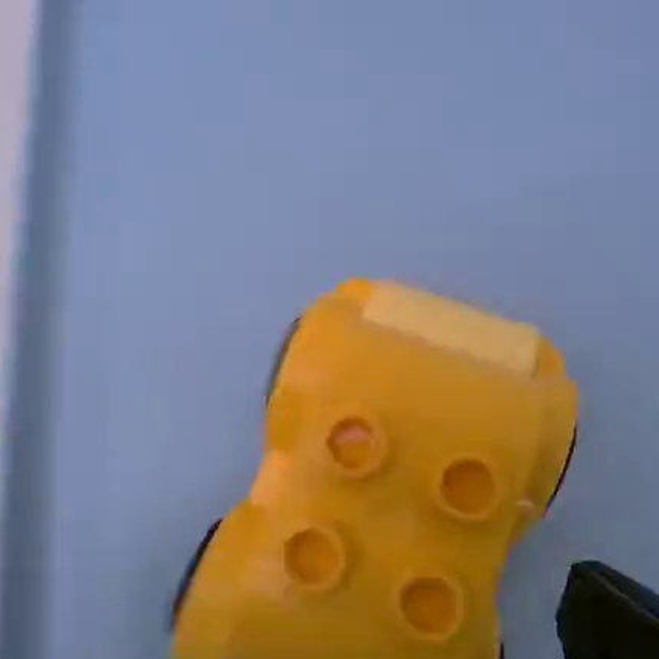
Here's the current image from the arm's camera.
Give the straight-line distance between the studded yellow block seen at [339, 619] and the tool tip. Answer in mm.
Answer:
About 11 millimetres
